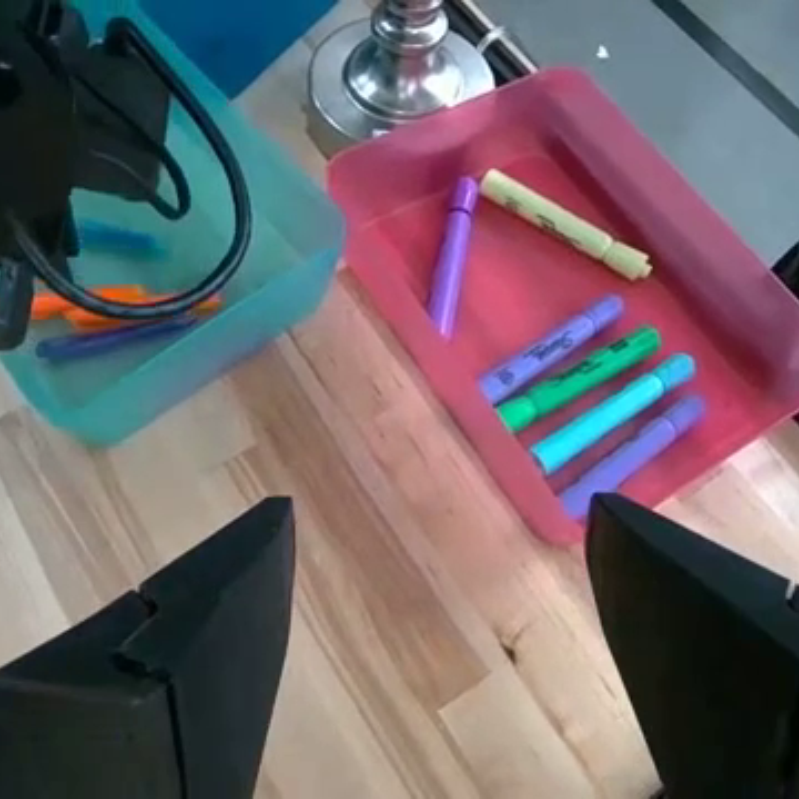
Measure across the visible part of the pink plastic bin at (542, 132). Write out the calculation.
Actual span: about 19.6 cm
Edge pixels: (429, 381), (696, 194)
Span in pixels = sqrt((696 - 429)^2 + (381 - 194)^2) = 326 px
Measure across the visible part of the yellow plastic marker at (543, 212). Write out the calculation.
Actual span: about 11.9 cm
Edge pixels: (485, 180), (649, 273)
Span in pixels = sqrt((649 - 485)^2 + (273 - 180)^2) = 189 px
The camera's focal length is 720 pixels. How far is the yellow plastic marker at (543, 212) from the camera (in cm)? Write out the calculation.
Distance from the camera = focal length * actual span / span in pixels = 720 * 11.9 / 189 = 45.3 cm
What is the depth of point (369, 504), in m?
0.390
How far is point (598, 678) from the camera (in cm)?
36.3
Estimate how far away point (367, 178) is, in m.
0.430
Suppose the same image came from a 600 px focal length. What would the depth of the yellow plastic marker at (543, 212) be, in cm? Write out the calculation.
Distance from the camera = focal length * actual span / span in pixels = 600 * 11.9 / 189 = 37.8 cm
